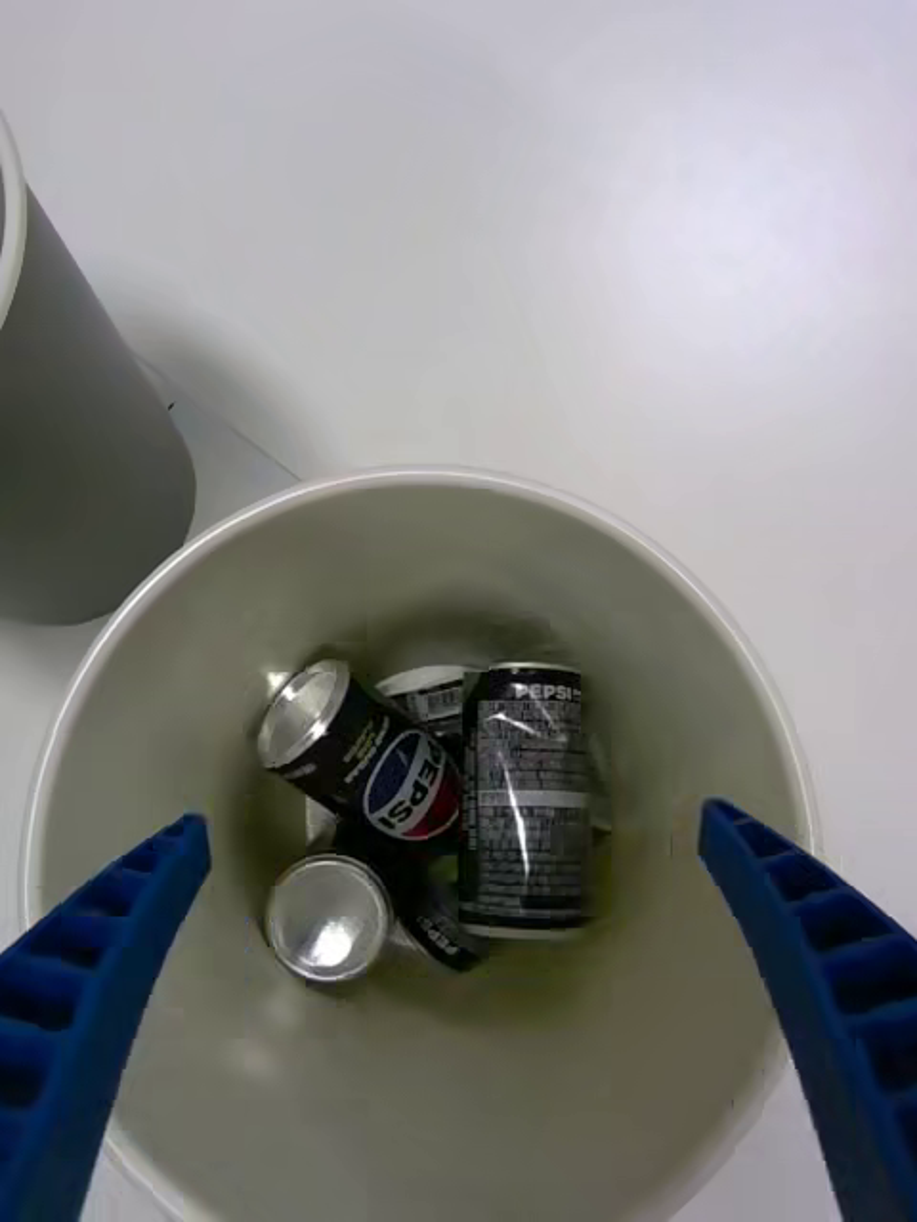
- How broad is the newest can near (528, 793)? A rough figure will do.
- 5 centimetres or so.
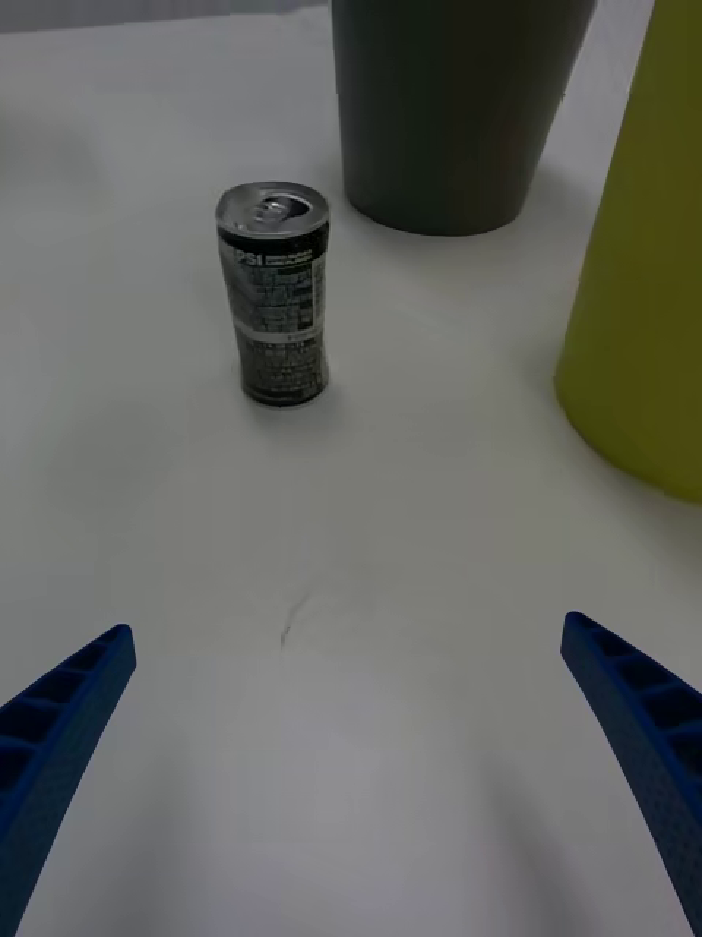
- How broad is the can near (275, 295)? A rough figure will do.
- 5 centimetres or so.
